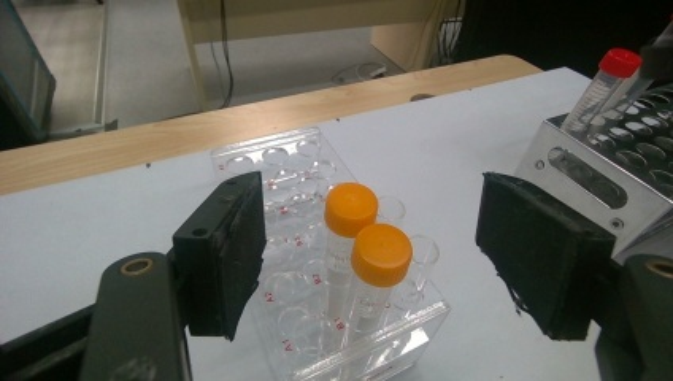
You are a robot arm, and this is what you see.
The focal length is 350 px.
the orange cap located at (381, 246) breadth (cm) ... 1.9
